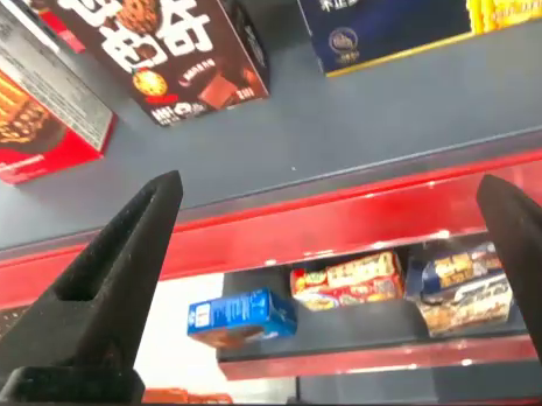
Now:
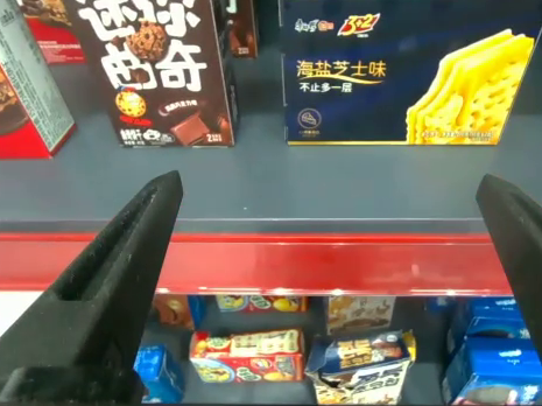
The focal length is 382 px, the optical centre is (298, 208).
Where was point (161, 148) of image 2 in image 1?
[197, 118]
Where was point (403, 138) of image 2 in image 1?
[468, 29]
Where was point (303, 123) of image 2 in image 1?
[337, 47]
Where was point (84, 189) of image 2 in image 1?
[136, 184]
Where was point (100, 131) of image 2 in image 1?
[137, 115]
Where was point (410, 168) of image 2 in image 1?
[483, 68]
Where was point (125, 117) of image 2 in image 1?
[150, 98]
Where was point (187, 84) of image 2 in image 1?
[196, 45]
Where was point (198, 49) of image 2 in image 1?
[193, 2]
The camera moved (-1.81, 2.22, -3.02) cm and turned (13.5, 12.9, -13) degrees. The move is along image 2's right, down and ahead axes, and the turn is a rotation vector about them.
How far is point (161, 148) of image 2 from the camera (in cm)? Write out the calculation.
Match in image 1: (197, 118)
Lens distortion: small
Without the rotation = (197, 118) rotated by (-13.5, -12.9, 13) degrees = (118, 174)
Shift in x = 118 - 161 = -43 px
Pixels from centre = 118 - 298 = -180 px
Depth = (focal length × move right - pixels from centre × move ahead) / shift = (382 × (-1.81) - (-180) × (-3.02)) / (-43) = (-691.42 - 543.6) / (-43) = -1235.02 / (-43) = 28.7 cm
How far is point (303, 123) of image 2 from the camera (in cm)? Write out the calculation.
Match in image 1: (337, 47)
Lens distortion: small
Without the rotation = (337, 47) rotated by (-13.5, -12.9, 13) degrees = (274, 148)
Shift in x = 274 - 303 = -29 px
Pixels from centre = 274 - 298 = -24 px
Depth = (focal length × move right - pixels from centre × move ahead) / shift = (382 × (-1.81) - (-24) × (-3.02)) / (-29) = (-691.42 - 72.48) / (-29) = -763.9 / (-29) = 26.3 cm
